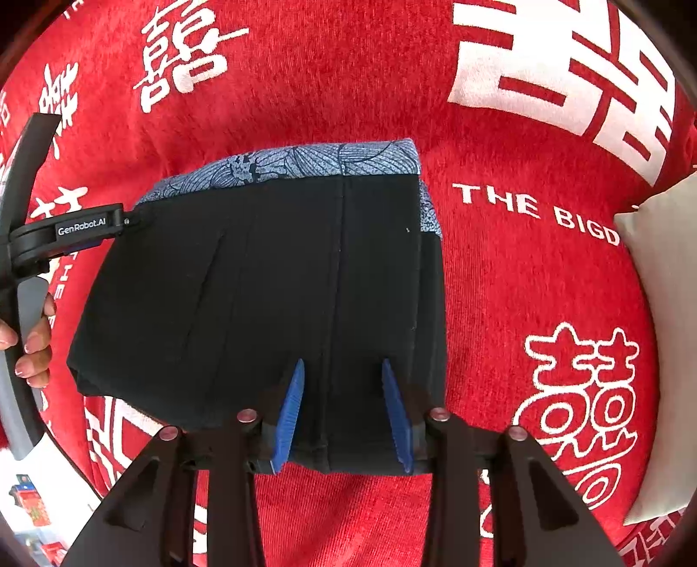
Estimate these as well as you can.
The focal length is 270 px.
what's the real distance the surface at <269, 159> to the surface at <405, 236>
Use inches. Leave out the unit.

4.1

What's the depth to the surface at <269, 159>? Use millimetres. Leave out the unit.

157

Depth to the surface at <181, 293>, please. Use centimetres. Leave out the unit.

14.4

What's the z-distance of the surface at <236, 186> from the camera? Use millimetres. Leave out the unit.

168

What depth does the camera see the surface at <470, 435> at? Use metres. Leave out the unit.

0.064

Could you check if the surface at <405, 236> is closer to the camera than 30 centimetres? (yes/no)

yes

